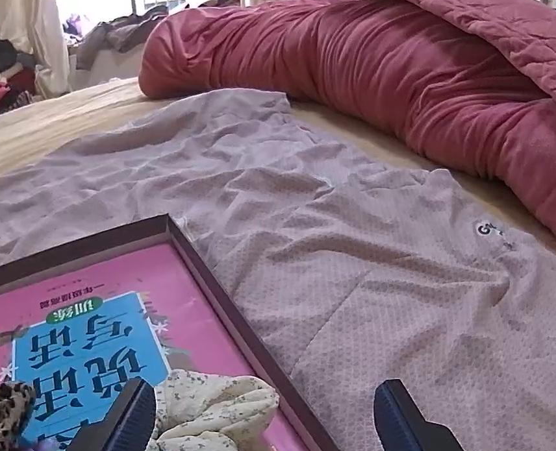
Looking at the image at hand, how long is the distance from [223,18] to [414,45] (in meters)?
0.669

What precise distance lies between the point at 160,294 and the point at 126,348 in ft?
0.208

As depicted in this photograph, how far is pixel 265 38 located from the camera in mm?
892

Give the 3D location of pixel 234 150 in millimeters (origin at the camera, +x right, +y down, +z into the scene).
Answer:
(-63, -111, 580)

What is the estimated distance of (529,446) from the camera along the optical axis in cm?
17.0

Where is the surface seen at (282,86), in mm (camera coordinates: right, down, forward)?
(12, -318, 879)

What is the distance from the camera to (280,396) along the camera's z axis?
209 mm

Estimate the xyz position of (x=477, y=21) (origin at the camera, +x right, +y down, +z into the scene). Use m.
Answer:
(0.252, -0.269, 0.419)

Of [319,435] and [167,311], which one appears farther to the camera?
[167,311]

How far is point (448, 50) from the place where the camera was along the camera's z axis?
493 mm

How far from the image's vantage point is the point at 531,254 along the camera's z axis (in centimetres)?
30.1

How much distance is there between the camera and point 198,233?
378 mm

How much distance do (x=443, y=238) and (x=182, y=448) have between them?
29.3 cm

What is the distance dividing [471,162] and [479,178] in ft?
0.126

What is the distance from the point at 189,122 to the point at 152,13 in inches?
105.10

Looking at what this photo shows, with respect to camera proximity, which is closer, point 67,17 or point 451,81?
point 451,81

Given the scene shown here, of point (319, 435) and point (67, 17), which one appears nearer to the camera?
point (319, 435)

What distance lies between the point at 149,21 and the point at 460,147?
2.841m

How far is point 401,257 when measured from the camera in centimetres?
31.9

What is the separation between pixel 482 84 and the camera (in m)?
0.451

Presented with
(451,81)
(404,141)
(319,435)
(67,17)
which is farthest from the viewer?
(67,17)

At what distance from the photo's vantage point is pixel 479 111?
43.2cm

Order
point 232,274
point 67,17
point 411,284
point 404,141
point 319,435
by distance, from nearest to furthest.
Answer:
point 319,435 → point 411,284 → point 232,274 → point 404,141 → point 67,17
